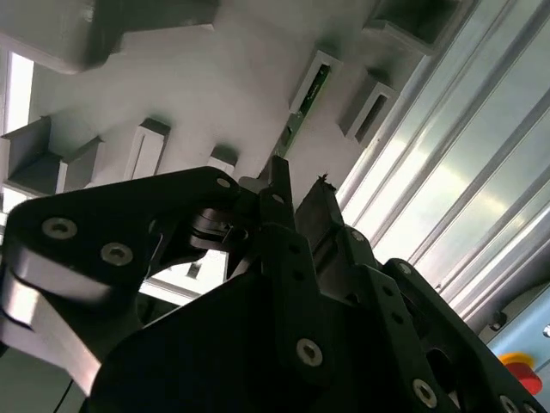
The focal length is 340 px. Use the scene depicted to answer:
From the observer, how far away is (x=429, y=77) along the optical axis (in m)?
0.207

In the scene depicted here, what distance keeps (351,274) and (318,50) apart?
0.126 metres

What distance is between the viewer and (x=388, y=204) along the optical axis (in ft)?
0.830

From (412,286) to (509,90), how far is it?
173 mm

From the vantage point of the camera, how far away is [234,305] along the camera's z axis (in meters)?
0.075

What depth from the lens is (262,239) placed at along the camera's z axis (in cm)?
9.2

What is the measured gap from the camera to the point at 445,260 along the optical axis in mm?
278

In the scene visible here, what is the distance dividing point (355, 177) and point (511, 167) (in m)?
0.109

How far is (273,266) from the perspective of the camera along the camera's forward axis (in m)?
0.081

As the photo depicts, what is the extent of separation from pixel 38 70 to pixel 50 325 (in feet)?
0.661

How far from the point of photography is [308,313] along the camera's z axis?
7.2cm

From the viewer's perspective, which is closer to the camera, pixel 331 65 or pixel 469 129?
pixel 331 65

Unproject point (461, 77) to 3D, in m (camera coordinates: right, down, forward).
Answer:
(0.115, -0.078, 0.207)

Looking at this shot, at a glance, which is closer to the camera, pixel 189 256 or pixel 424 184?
pixel 189 256

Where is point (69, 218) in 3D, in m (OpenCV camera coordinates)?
(-0.043, 0.003, 0.072)

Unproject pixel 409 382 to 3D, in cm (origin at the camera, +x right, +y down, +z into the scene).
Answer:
(2.6, 3.4, 6.5)

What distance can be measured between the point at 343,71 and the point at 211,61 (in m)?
0.077

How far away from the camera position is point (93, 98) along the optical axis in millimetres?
211

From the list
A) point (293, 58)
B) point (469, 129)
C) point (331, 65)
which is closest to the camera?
point (331, 65)

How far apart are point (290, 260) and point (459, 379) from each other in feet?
0.178

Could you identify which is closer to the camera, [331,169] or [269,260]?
[269,260]

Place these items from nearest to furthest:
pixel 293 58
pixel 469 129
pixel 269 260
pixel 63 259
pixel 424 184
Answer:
pixel 63 259 < pixel 269 260 < pixel 293 58 < pixel 469 129 < pixel 424 184

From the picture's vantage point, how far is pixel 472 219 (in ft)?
0.844
